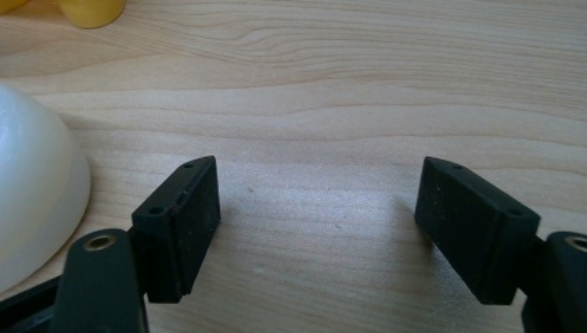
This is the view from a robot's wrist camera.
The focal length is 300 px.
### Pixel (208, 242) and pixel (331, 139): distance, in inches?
around 2.4 inches

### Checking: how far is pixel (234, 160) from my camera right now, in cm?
around 11.5 centimeters

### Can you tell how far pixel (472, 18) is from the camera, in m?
around 0.156 meters

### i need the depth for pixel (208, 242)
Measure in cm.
around 8.8 centimeters

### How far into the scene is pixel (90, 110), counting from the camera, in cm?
around 12.7 centimeters

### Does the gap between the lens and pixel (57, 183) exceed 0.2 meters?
no

